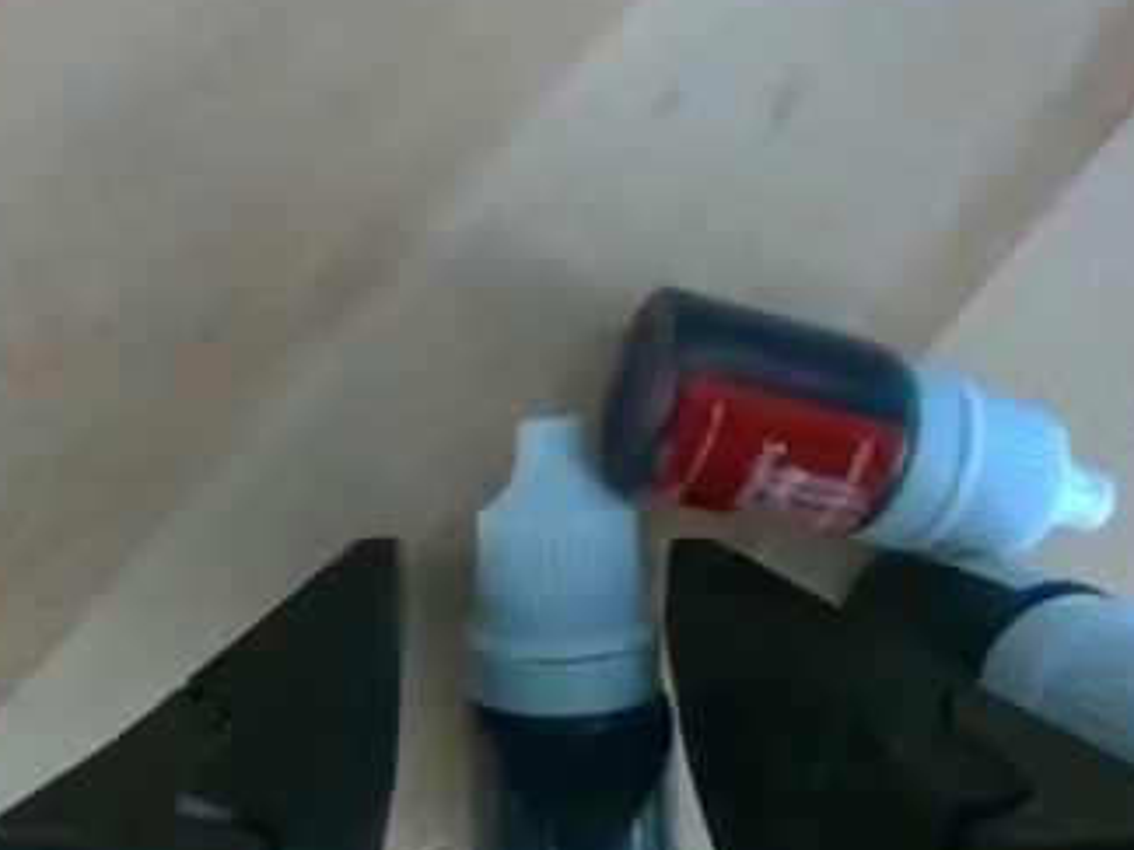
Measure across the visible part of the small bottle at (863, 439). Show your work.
Real size ≈ 1.7 cm
Opposite edges: (838, 534), (888, 352)
Apparent size = √((888 - 838)² + (534 - 352)²) = 189 px
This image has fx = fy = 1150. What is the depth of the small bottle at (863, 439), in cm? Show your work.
Distance = focal length × real size / apparent size = 1150 × 1.7 / 189 = 10.3 cm
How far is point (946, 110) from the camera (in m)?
0.116
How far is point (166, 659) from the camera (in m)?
0.109
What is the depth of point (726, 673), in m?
0.094
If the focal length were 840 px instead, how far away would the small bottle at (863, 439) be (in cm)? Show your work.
Distance = focal length × real size / apparent size = 840 × 1.7 / 189 = 7.6 cm
